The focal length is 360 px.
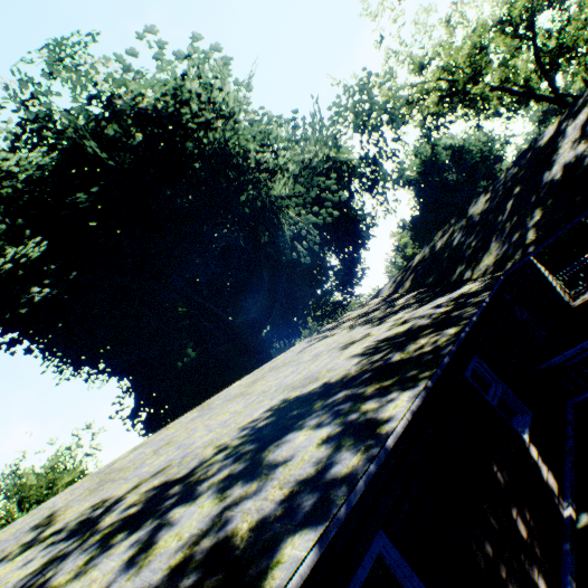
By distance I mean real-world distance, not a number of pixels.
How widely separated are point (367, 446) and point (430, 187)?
7979cm

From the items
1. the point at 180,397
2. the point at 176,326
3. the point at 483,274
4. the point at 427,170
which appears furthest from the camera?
the point at 427,170

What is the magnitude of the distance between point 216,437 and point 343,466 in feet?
10.7

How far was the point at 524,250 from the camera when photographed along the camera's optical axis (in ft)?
26.1

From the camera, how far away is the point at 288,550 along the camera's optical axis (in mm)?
2291

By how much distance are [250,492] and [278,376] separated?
199 inches

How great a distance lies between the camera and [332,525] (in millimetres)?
2503

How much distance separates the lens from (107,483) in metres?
6.01

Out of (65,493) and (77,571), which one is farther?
(65,493)

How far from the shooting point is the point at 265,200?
16718 mm

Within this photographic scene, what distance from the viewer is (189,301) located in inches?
719

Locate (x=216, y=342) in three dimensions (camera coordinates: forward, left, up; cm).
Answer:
(2330, 504, -316)

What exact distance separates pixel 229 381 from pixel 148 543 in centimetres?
1749

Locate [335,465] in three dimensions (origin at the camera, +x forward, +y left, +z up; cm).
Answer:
(307, -36, -147)

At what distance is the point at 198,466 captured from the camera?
471 cm

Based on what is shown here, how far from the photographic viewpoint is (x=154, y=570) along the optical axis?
2.79m

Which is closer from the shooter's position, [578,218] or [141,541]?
[141,541]

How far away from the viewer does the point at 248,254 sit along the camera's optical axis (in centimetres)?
2521

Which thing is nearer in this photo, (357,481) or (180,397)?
(357,481)

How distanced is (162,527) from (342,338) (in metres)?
6.63

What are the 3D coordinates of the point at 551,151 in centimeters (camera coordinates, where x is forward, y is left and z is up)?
(1002, -732, 405)

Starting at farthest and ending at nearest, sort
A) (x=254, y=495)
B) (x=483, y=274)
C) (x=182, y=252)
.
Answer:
(x=182, y=252) > (x=483, y=274) > (x=254, y=495)

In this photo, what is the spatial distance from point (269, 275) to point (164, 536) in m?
17.3
